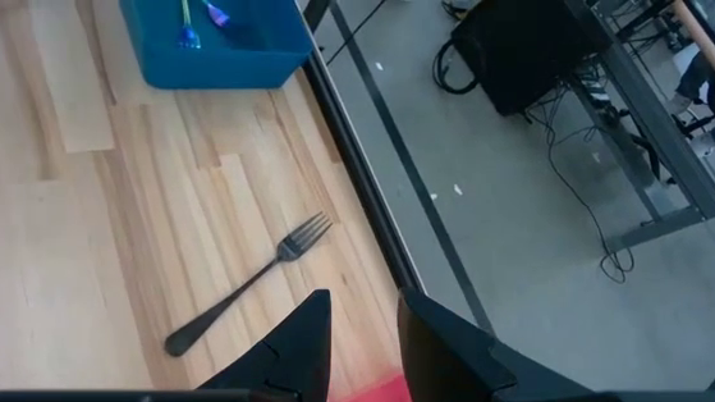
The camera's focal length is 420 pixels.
Input: Down or up: in the picture, where is the dark fork at pixel <308, 232> compared with the blue tray at pixel <251, 53>?
Output: down
Input: Tell me: right or left, which direction moves the gripper away from the blue tray at pixel <251, 53>?
Output: right
Input: OK, so which way does the dark fork at pixel <308, 232> need to be slid to line up with the gripper, left or right in this view?
Output: right
Input: Will the fingertips go beyond the blue tray at pixel <251, 53> if the gripper is pushed forward 20 inches?
Output: yes
